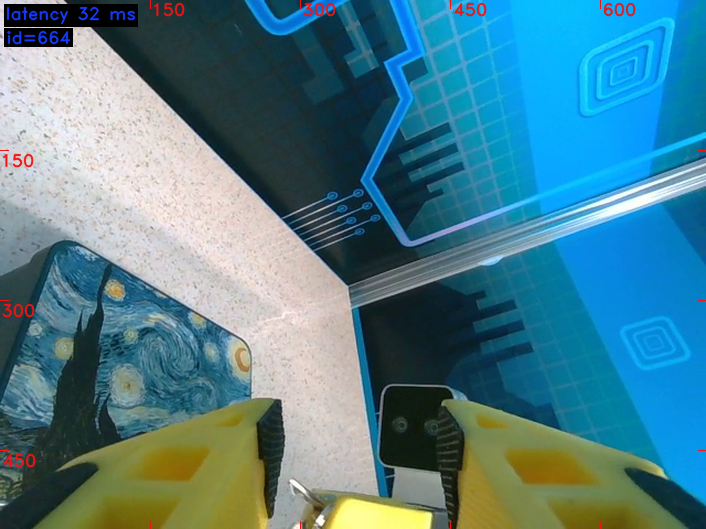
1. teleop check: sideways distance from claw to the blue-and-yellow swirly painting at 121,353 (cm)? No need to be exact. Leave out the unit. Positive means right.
-13
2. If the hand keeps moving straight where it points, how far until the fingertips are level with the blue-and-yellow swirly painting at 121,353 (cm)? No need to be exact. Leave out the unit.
12
